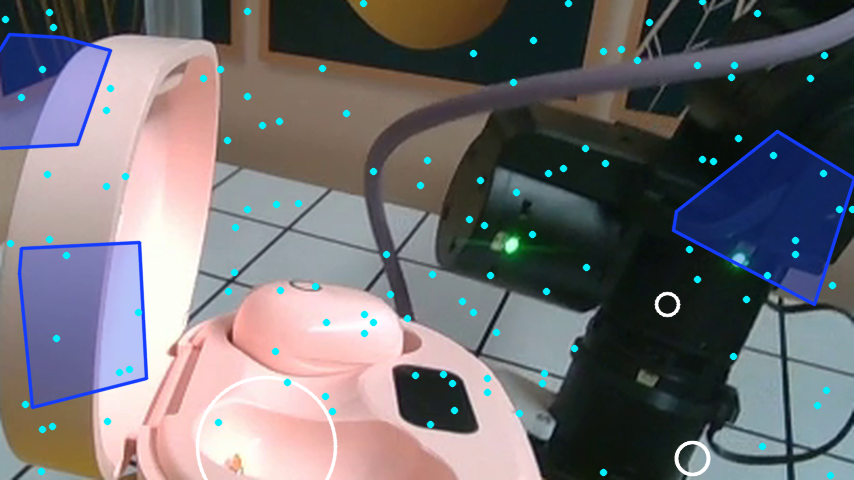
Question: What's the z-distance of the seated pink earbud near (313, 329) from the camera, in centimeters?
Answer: 9.5 cm

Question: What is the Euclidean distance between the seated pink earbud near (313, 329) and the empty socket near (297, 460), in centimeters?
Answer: 1.7 cm

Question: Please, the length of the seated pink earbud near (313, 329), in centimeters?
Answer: 2.0 cm

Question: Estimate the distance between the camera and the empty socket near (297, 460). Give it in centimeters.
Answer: 8.2 cm

